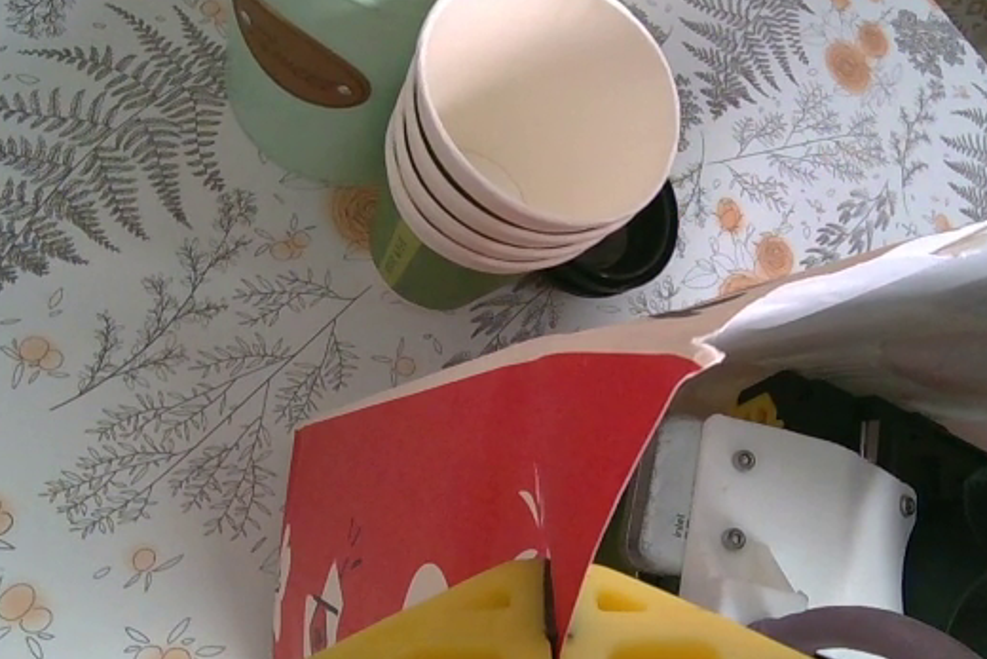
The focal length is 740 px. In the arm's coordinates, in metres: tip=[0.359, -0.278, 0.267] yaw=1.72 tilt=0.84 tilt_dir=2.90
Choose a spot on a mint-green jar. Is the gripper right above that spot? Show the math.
Mint-green jar: at (329, 10)
Going straight down, the gripper lands at: (329, 578)
Gap right in the picture ≈ -0.027 m
Gap up in the picture ≈ 0.178 m
Picture right, in the arm's axes = (cos(yaw), sin(yaw)) = (cos(1.72), sin(1.72)) = (-0.149, 0.989)
Picture up, in the arm's axes = (-sin(yaw), cos(yaw)) = (-0.989, -0.149)
Move = gap right · picture right + gap up · picture up = -0.027 · (-0.149, 0.989) + 0.178 · (-0.989, -0.149) = (-0.172, -0.053) m
New position = tip + move = (0.359, -0.278) + (-0.172, -0.053) = (0.187, -0.331) m
Length of the move = √((-0.172)² + (-0.053)²) = 0.180 m
Lined up (within 0.02 m)? 0.180 ≥ 0.02, so no
